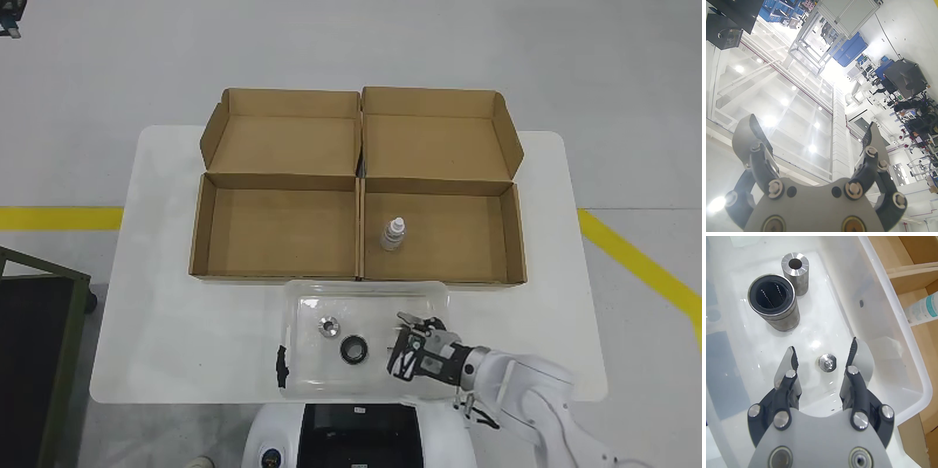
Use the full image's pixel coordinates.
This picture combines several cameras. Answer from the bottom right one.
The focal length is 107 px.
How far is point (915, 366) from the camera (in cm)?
10.4
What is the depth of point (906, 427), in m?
0.162
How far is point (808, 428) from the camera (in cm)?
5.5
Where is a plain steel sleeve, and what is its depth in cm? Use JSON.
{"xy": [796, 274], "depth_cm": 14.3}
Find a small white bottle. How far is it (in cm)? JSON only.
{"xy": [936, 305], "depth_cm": 12.9}
